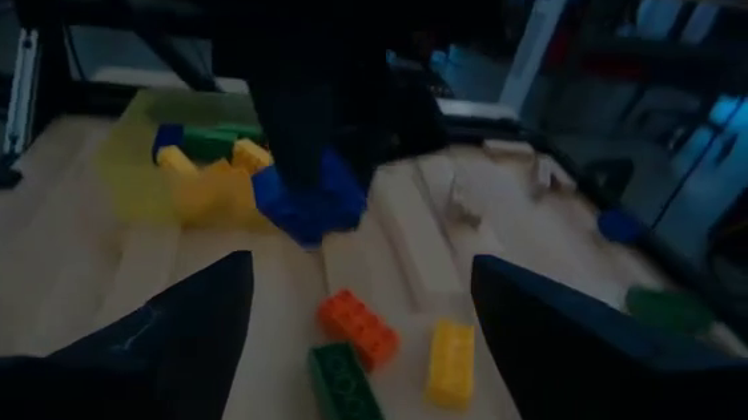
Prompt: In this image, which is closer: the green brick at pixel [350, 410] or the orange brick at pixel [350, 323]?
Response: The green brick.

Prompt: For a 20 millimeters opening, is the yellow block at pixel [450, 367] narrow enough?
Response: No

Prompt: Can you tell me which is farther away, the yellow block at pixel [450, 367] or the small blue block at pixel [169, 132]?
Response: The small blue block is farther.

